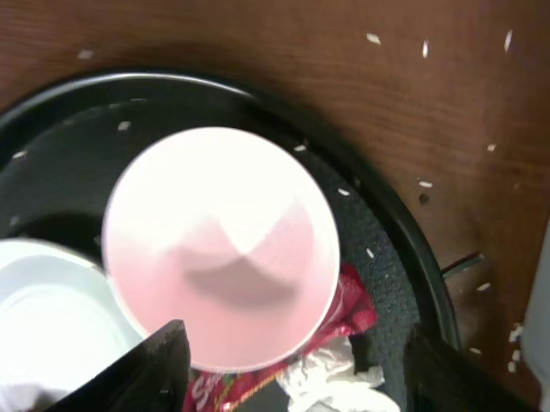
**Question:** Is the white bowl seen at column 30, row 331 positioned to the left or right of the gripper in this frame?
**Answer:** left

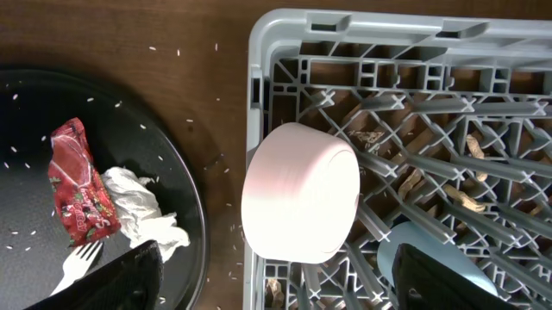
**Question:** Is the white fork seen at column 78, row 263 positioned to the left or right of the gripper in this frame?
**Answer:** left

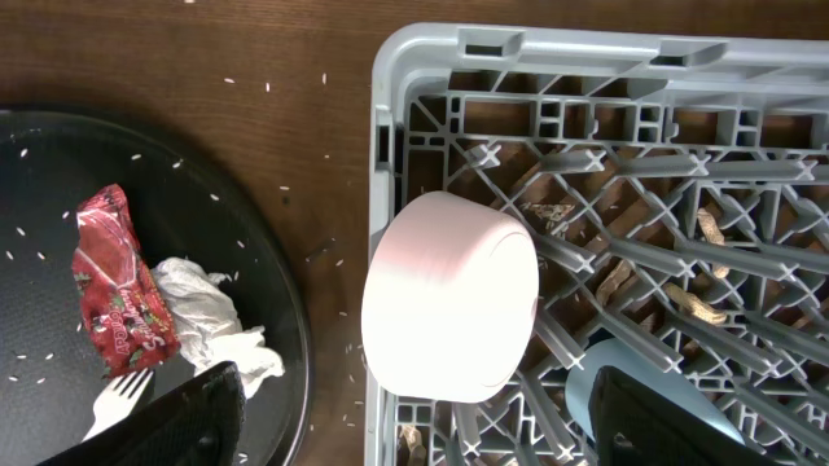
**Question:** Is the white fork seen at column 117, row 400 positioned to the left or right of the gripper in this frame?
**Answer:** left

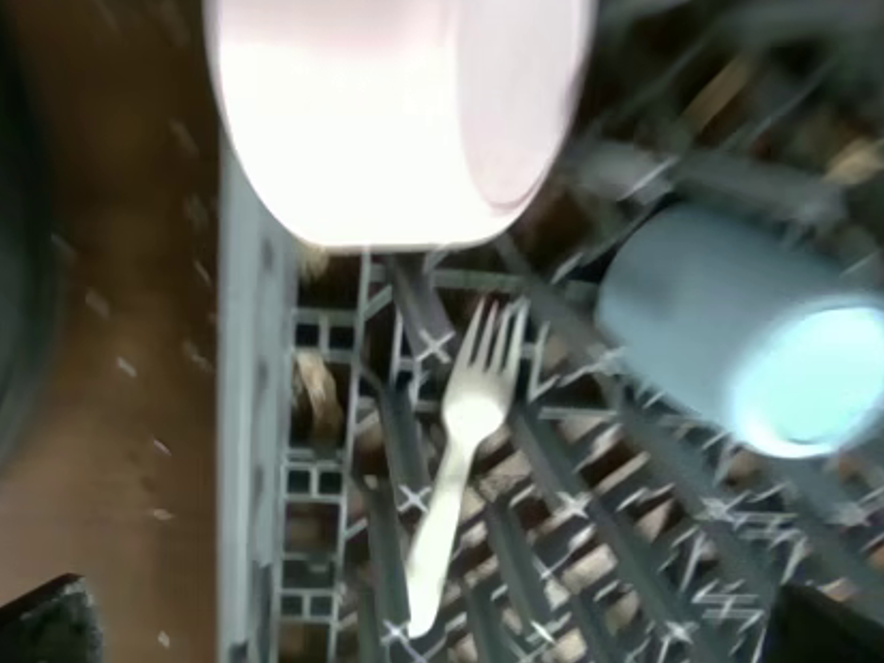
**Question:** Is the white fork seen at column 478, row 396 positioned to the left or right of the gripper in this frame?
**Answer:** right

